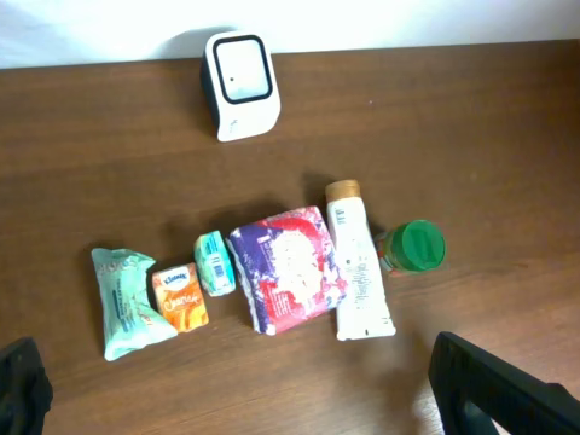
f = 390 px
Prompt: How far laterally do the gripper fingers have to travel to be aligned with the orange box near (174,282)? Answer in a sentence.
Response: In the left-right direction, the orange box near (174,282) is displaced from the claw by 7.8 cm left.

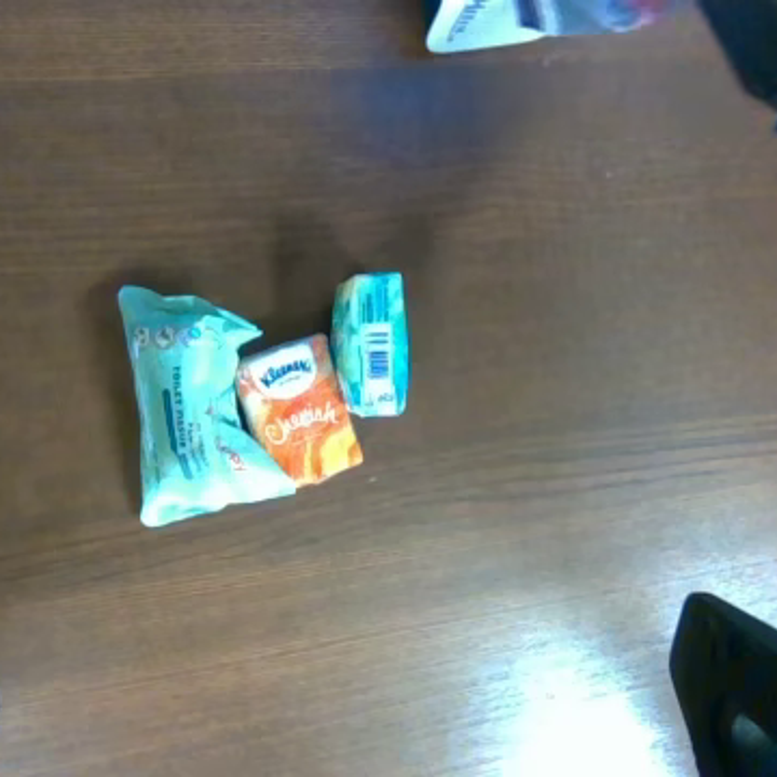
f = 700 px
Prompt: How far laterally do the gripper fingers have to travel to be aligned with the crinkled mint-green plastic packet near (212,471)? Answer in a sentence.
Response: In the left-right direction, the crinkled mint-green plastic packet near (212,471) is displaced from the claw by 6.1 cm left.

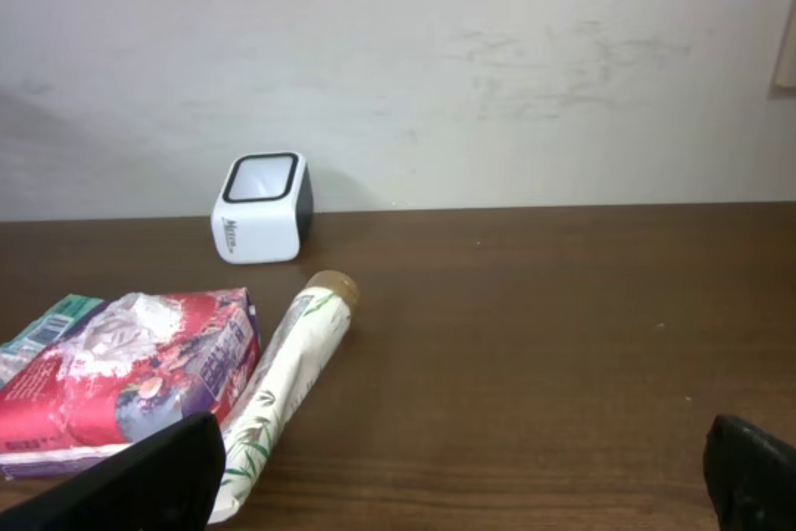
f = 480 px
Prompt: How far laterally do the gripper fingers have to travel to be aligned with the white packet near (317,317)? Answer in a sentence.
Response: In the left-right direction, the white packet near (317,317) is displaced from the claw by 10.4 cm left.

